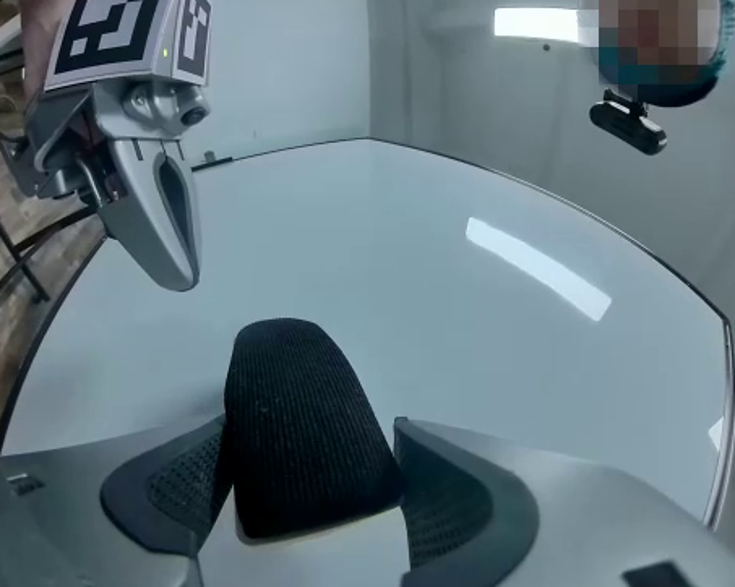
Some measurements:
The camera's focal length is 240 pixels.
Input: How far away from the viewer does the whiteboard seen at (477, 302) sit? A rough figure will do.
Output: 20 cm
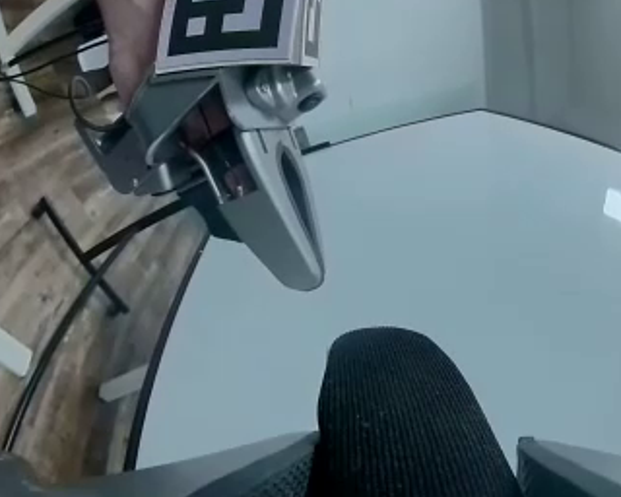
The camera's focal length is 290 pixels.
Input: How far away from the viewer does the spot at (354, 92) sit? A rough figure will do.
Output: 182 cm
